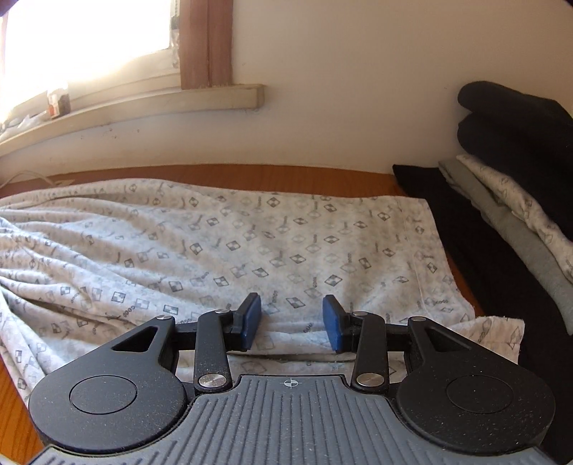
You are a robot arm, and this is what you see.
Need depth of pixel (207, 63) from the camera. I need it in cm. About 25.9 cm.
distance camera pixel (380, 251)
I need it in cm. About 20.2 cm.
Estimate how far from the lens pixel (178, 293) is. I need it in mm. About 141 mm.
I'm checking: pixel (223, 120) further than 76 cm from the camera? No.
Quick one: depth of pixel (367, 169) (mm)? About 344 mm.
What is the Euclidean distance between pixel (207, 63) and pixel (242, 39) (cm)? About 5.1 cm.
